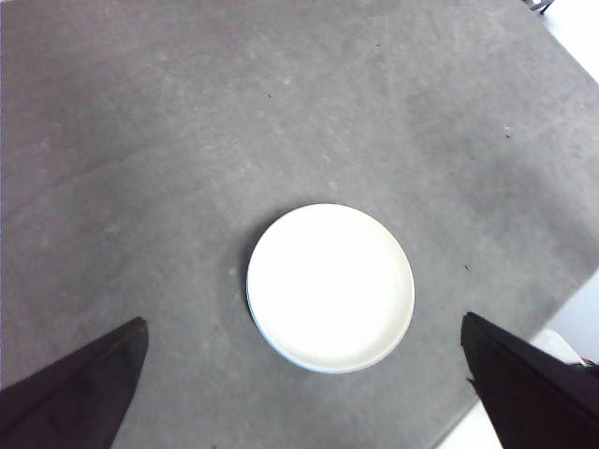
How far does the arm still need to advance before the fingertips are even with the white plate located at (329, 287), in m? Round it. 0.35 metres.
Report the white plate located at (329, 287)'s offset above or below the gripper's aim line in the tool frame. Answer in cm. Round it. 18 centimetres down.
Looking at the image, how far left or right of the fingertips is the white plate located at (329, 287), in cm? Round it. 3 centimetres right.
